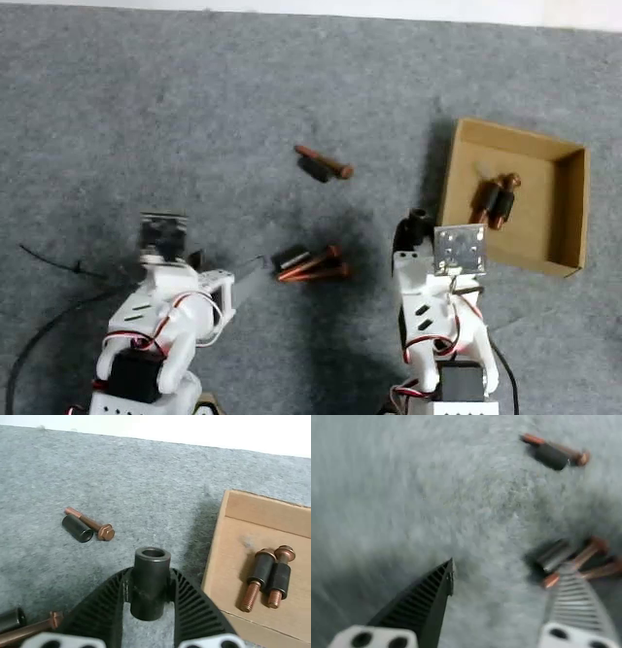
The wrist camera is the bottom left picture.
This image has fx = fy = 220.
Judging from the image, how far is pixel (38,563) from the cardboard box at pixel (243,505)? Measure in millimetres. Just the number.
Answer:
234
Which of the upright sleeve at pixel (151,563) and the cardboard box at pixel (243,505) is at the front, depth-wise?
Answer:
upright sleeve
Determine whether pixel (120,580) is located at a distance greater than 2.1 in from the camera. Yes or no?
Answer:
yes
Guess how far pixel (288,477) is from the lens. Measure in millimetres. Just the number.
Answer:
372
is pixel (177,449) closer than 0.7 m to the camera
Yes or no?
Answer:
yes
